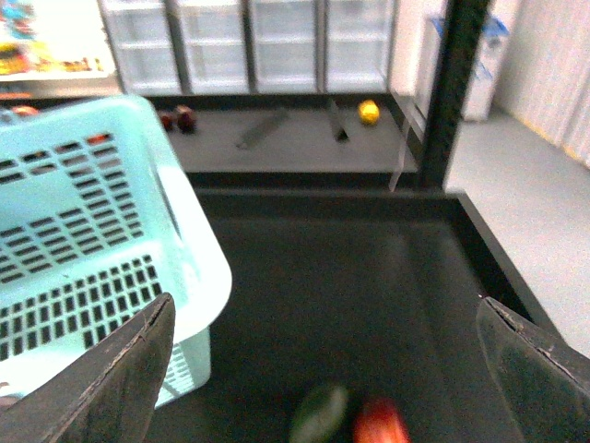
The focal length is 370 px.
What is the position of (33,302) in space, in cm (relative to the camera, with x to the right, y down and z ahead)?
(-29.6, 8.6, 41.2)

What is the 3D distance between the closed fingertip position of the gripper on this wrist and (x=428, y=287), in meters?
0.602

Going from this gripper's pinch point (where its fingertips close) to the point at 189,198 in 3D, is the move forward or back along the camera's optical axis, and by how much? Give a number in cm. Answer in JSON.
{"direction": "forward", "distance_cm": 16.6}

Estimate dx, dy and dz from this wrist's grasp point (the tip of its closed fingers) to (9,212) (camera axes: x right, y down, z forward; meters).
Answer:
(-0.297, -0.036, 0.268)

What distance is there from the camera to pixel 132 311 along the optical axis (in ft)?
1.313

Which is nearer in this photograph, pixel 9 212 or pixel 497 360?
pixel 497 360

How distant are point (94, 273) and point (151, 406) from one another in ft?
1.301

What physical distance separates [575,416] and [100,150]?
0.412m

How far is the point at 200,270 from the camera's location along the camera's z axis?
0.221m

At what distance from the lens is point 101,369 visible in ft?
0.228

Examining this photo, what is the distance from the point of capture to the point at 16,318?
39.7cm

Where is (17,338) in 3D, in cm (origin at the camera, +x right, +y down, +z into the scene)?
(-29.2, 11.8, 38.3)

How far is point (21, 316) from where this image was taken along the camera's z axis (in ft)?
1.305

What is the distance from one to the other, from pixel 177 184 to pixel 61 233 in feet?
0.722

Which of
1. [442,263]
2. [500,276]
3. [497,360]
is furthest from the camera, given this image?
[442,263]

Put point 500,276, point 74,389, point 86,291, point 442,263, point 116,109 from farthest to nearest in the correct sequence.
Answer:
point 442,263 > point 500,276 > point 86,291 > point 116,109 > point 74,389

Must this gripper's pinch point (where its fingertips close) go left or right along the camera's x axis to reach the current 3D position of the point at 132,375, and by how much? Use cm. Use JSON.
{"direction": "left", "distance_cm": 4.2}

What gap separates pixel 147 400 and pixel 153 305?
22mm

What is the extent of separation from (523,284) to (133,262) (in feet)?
1.893

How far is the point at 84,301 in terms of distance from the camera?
1.350ft

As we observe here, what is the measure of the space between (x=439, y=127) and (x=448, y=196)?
14.3cm

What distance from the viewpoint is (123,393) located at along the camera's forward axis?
7.5cm

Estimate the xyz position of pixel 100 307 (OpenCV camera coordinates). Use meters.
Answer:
(-0.218, 0.091, 0.406)

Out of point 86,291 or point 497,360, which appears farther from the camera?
point 86,291

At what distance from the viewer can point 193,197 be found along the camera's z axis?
0.884 feet

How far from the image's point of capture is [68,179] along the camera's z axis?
14.79 inches

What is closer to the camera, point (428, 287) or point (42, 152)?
point (42, 152)
